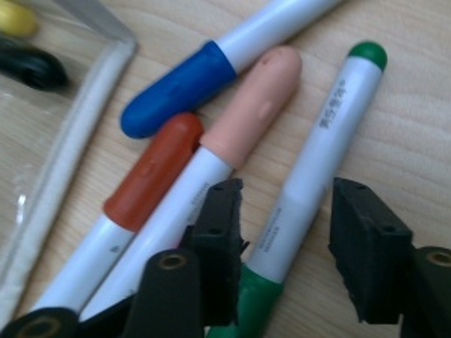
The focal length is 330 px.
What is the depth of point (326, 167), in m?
0.111
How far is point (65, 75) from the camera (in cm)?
13.6
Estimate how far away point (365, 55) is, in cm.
11.2
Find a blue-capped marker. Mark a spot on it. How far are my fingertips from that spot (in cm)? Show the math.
Where the fingertips would meet: at (284, 201), depth ≈ 11.2 cm
Blue-capped marker: at (226, 56), depth ≈ 11.8 cm
Ahead = object depth − fingertip depth = 11.8 − 11.2 = 0.6 cm
Right of the fingertips ≈ -2.0 cm
Down from the fingertips ≈ -5.1 cm
Distance = √(ahead² + right² + down²) = √(0.6² + (-2.0)² + (-5.1)²) = 5.5 cm
